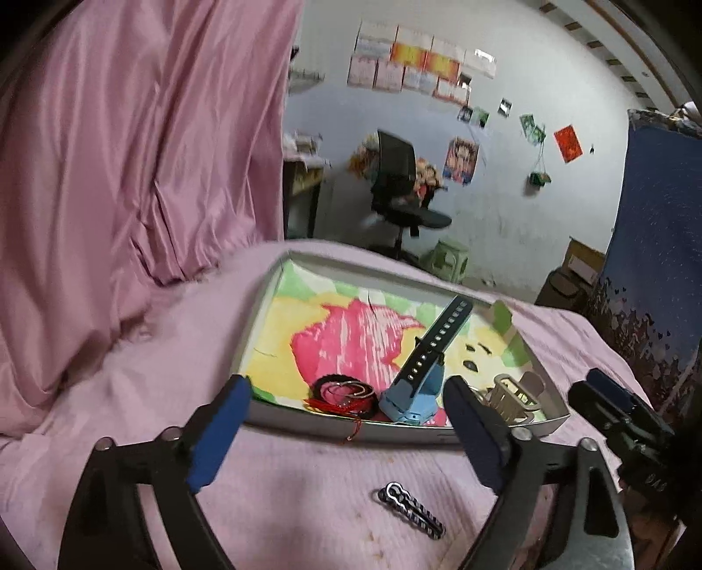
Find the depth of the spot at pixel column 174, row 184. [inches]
~23.0 in.

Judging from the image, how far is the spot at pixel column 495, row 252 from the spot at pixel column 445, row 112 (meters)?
~1.289 m.

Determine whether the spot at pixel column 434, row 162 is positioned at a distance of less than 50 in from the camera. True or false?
False.

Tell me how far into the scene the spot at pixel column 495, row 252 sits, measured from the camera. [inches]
~84.2 in.

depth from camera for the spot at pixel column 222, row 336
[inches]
~9.5 in.

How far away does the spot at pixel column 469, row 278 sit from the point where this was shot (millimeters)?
~2228 mm.

